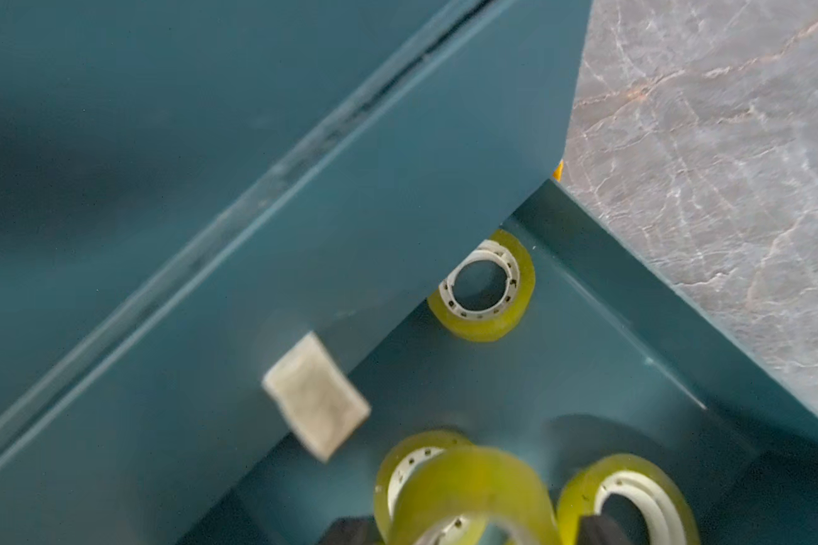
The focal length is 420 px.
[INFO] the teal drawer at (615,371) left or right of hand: Right
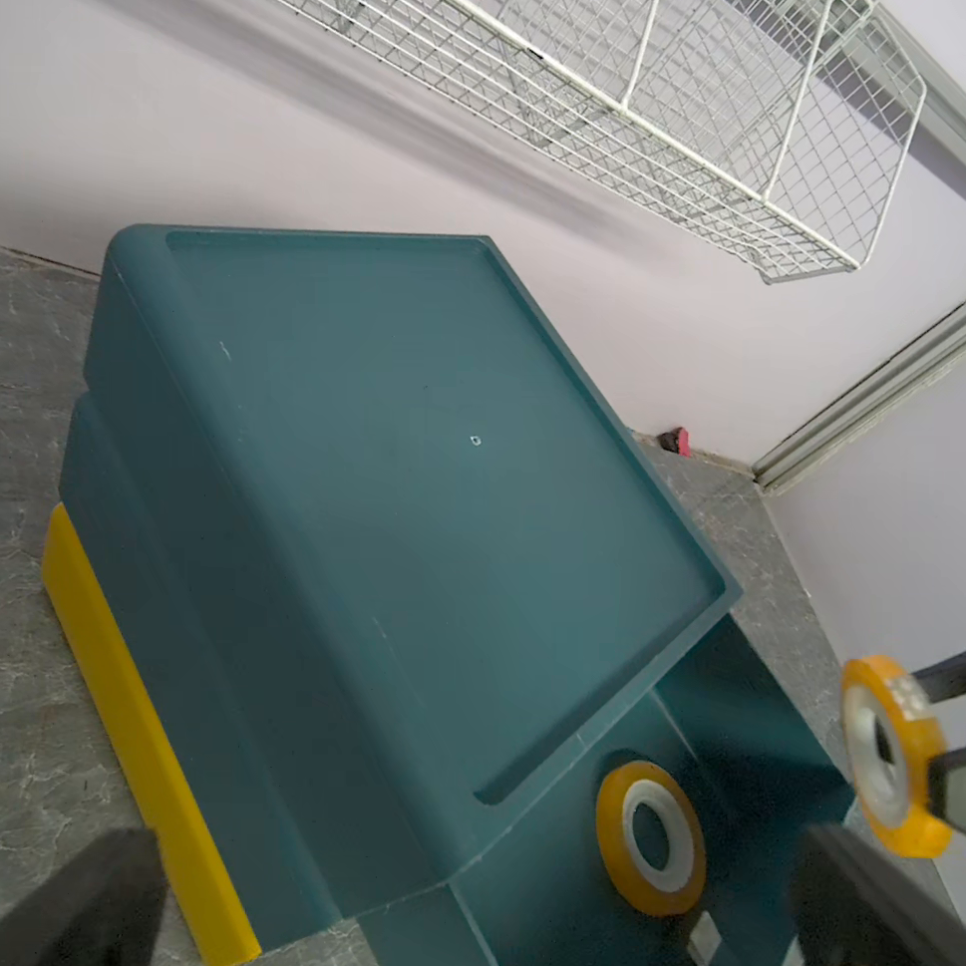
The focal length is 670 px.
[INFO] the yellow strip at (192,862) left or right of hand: Left
